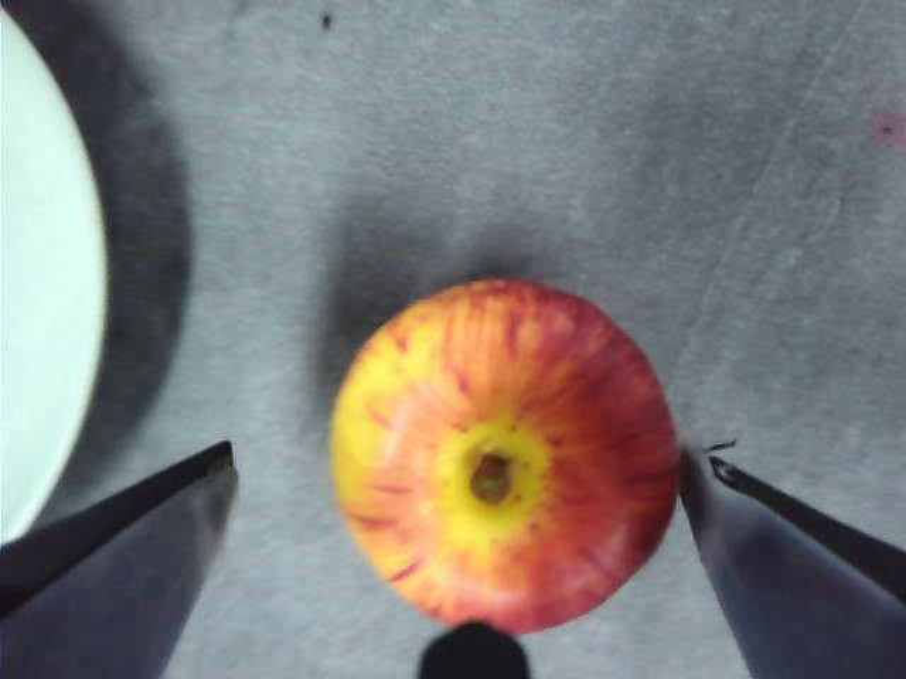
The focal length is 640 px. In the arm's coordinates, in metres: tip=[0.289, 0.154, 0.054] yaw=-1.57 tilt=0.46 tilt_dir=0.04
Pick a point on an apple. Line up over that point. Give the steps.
Apple: pixel (501, 453)
Going straight down, the gripper lands at: (463, 460)
Error right in the image ≈ 0.007 m
Error up in the image ≈ 0.003 m
Image right, in the arm's axes = (cos(yaw), sin(yaw)) = (cos(-1.57), sin(-1.57)) = (0.001, -1.000)
Image up, in the arm's axes = (-sin(yaw), cos(yaw)) = (1.000, 0.001)
Move = error right × image right + error up × image up = 0.007 × (0.001, -1.000) + 0.003 × (1.000, 0.001) = (0.003, -0.007) m
New position = tip + move = (0.289, 0.154) + (0.003, -0.007) = (0.292, 0.147) m
Distance to move = √(0.003² + (-0.007)²) = 0.008 m
Lined up before moving (within 0.02 m)? 0.008 < 0.02, so yes
